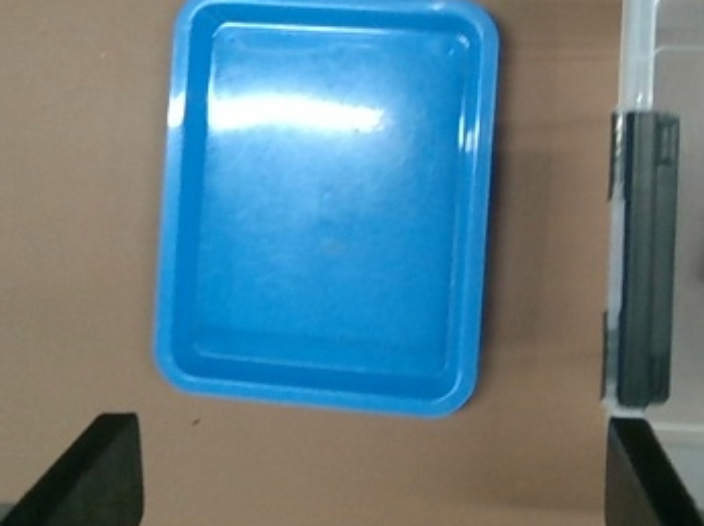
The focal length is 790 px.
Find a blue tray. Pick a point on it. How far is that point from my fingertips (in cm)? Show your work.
Where the fingertips would meet: at (373, 464), depth ≈ 16.4 cm
Blue tray: at (325, 196), depth ≈ 66.6 cm
Forward = object depth - fingertip depth = 66.6 - 16.4 = 50.2 cm
Right of the fingertips ≈ -7.1 cm
Down from the fingertips ≈ -3.6 cm
Total distance = √(forward² + right² + down²) = √(50.2² + (-7.1)² + (-3.6)²) = 50.8 cm
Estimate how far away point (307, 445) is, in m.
0.670
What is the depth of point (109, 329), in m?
0.684
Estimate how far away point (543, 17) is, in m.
0.650
